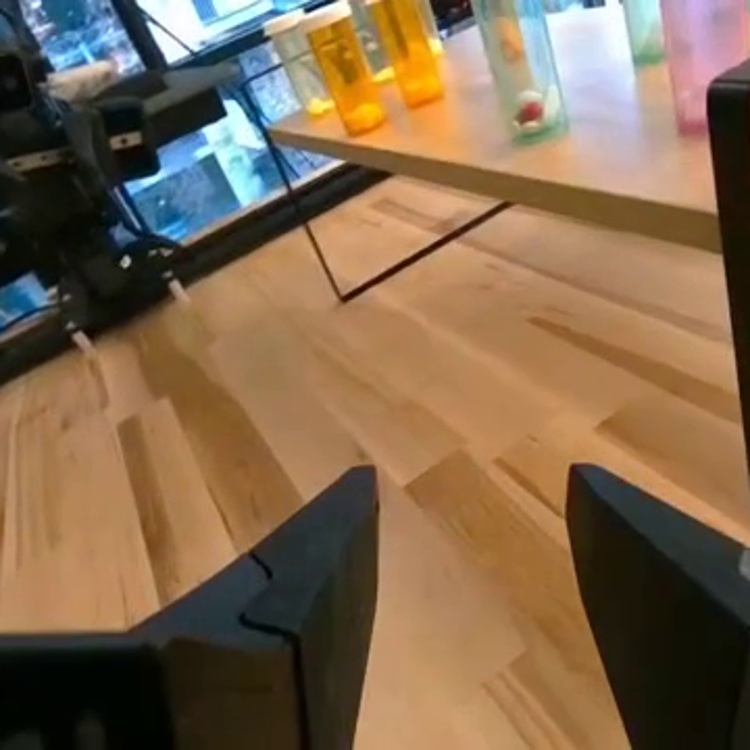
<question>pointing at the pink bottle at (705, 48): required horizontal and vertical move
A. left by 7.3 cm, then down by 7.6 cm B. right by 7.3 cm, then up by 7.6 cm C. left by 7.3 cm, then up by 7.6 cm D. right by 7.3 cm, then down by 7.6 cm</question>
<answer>B. right by 7.3 cm, then up by 7.6 cm</answer>
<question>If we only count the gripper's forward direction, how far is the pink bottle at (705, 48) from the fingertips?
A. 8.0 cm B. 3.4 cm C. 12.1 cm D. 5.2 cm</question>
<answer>C. 12.1 cm</answer>
